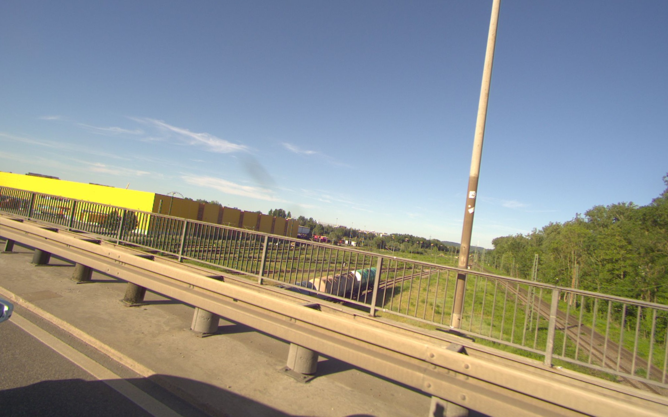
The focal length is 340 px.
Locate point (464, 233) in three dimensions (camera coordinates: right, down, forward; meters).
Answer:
(2.01, 0.24, 5.35)

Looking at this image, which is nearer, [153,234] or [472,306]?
[153,234]

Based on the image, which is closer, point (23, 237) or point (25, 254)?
point (23, 237)

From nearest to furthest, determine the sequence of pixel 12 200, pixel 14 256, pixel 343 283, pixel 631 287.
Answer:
pixel 14 256 < pixel 12 200 < pixel 343 283 < pixel 631 287

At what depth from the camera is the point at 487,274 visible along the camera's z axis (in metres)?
4.81

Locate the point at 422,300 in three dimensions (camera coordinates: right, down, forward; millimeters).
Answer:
(15630, 14326, 61482)

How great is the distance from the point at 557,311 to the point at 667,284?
77.0 meters

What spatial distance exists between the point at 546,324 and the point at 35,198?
69650mm

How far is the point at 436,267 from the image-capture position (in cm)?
521

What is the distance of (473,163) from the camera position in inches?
212

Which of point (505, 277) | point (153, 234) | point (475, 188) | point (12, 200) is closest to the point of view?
point (505, 277)

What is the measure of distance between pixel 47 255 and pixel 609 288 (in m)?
99.0

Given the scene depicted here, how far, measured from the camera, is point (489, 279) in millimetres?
4843

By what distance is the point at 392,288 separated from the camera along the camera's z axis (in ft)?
240

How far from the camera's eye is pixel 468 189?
558 cm

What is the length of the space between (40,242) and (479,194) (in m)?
6.72

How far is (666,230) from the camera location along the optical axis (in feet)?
198

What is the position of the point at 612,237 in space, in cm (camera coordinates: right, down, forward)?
(6433, 435, 7967)

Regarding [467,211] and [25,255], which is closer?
[467,211]

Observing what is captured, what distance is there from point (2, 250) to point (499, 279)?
28.7 ft

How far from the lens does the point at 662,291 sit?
218 feet

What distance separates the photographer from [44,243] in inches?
202

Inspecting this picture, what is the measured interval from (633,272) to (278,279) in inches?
2619
